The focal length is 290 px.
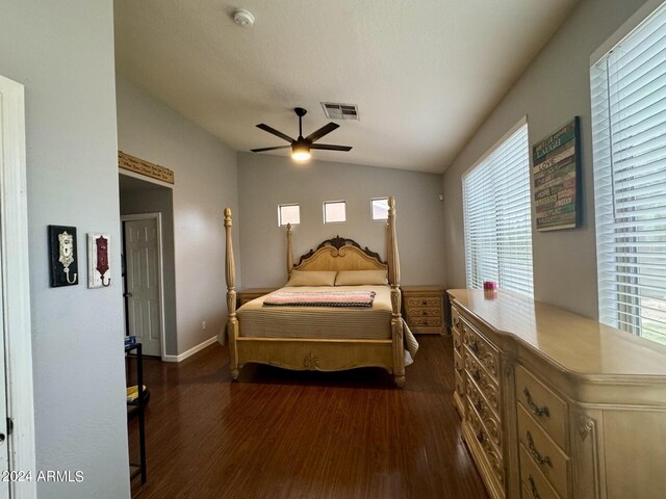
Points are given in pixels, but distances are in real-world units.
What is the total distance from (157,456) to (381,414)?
165 centimetres

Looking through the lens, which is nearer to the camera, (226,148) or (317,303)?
(317,303)

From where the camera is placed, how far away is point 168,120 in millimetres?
3660

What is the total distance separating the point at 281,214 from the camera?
5355 mm

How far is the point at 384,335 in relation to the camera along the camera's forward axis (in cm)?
287

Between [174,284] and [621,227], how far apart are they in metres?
4.18

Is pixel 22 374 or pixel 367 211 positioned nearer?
pixel 22 374

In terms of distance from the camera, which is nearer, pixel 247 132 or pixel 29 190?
pixel 29 190

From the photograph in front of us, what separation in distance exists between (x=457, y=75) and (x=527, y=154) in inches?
30.4

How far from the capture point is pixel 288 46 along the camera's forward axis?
6.88 feet

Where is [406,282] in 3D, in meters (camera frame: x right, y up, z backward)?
(1.28, -0.57, -5.01)

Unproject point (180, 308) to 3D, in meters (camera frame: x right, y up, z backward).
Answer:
(-2.00, -0.77, -3.79)

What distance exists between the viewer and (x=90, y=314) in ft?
3.79

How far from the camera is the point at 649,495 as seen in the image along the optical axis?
2.71ft

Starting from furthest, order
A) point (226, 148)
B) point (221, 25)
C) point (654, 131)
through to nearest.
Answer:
point (226, 148) > point (221, 25) > point (654, 131)

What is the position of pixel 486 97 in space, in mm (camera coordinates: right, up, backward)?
(1274, 1265, -2393)

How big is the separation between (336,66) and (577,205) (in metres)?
1.87

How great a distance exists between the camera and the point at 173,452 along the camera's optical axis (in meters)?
2.00

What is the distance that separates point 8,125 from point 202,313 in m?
3.71

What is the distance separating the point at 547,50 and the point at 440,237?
3.41m

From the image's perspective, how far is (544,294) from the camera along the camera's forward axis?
1881mm

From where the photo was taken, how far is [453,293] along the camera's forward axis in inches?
91.4

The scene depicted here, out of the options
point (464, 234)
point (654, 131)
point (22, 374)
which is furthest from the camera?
point (464, 234)
